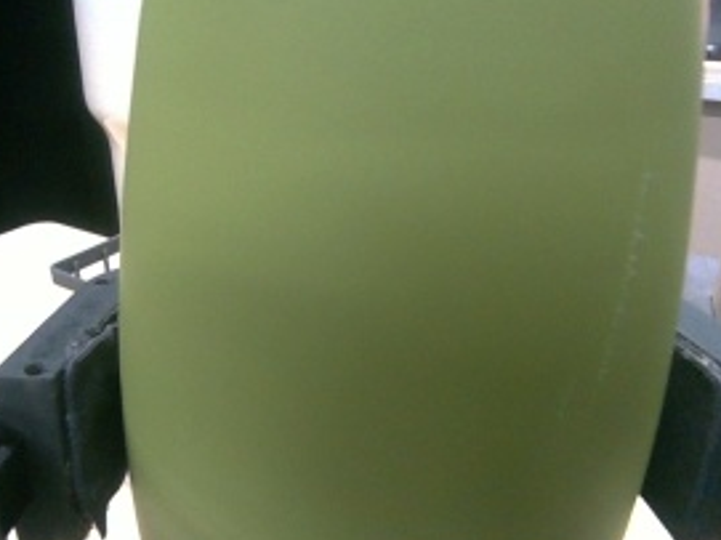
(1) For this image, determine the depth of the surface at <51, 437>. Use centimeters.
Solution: The z-distance from the camera to the surface at <51, 437> is 6.7 cm.
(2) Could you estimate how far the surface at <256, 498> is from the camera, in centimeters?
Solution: From the lens, the surface at <256, 498> is about 6.3 cm away.
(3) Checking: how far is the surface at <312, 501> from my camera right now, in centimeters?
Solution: Measured from the camera, the surface at <312, 501> is 6.2 cm away.
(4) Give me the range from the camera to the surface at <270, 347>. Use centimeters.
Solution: The surface at <270, 347> sits 5.8 cm from the camera.
